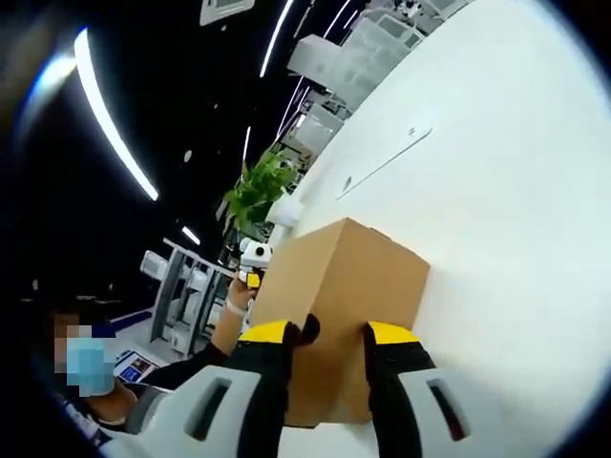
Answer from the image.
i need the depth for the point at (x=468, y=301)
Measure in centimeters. It's about 10.7 centimeters away.
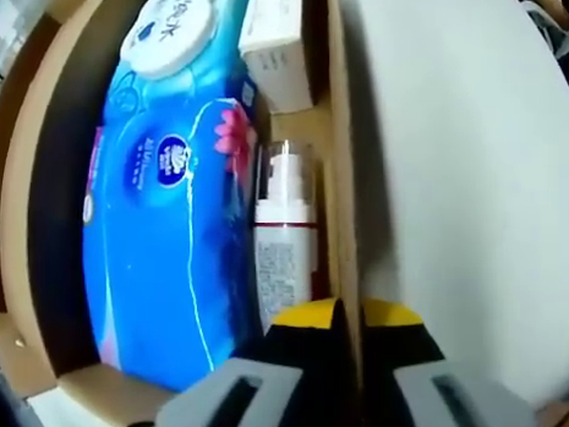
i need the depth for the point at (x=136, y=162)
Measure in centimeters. It's about 10.2 centimeters away.
